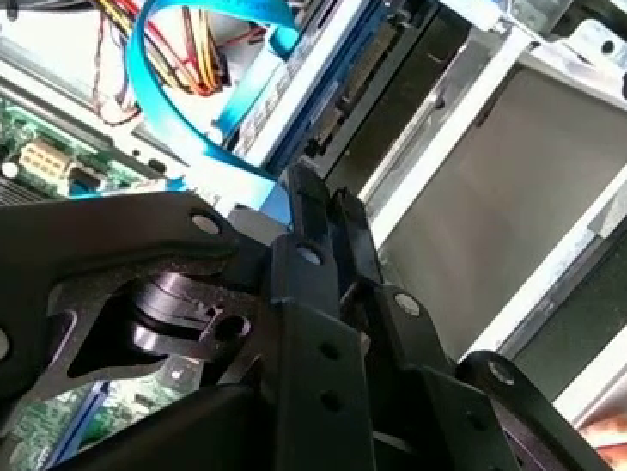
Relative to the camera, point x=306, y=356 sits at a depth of 9 cm.
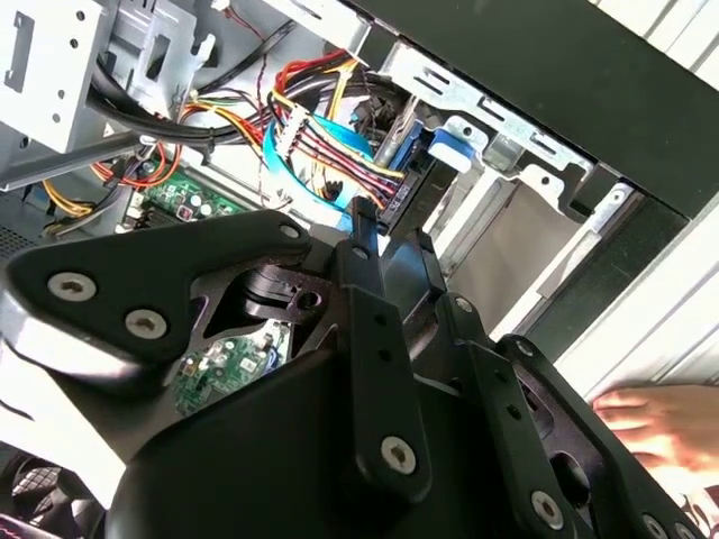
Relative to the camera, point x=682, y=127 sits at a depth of 15 cm.
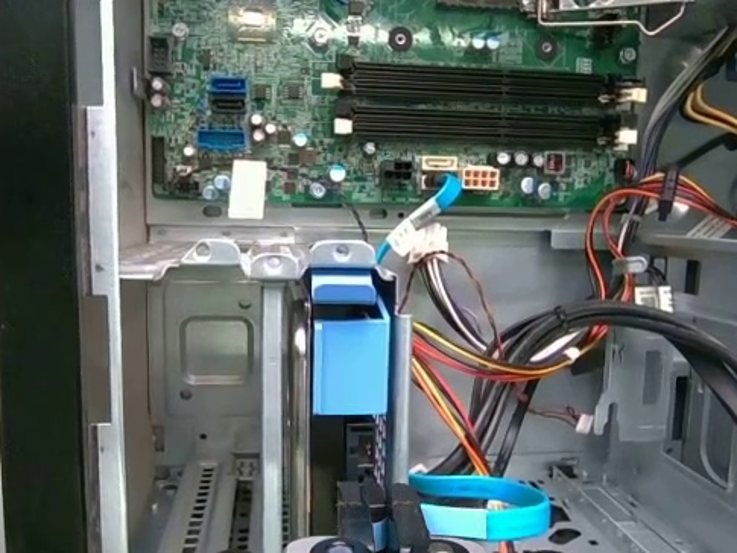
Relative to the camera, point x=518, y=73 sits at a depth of 30 cm.
